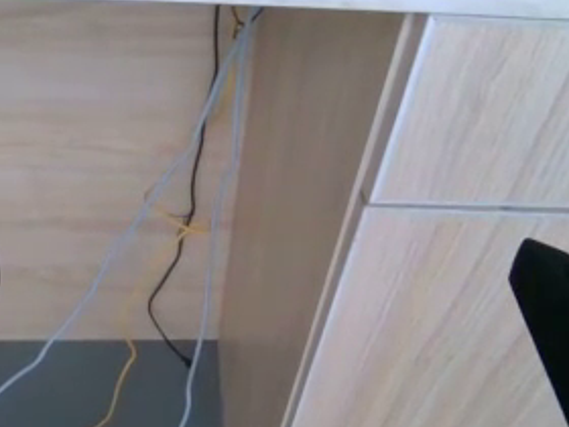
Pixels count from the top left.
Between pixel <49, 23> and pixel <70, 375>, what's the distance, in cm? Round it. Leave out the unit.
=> 65
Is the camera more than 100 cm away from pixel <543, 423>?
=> No
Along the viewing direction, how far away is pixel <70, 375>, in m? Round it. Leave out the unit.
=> 1.20
